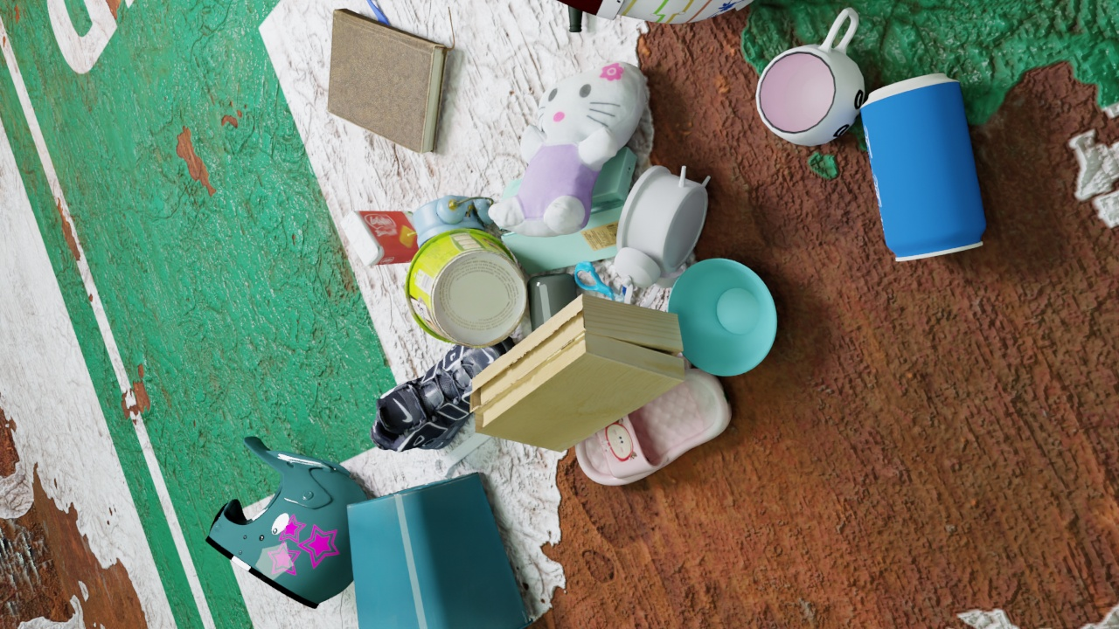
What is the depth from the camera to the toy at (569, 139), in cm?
86.0
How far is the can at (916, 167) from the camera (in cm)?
68.6
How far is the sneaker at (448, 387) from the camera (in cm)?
105.9
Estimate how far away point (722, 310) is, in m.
0.813
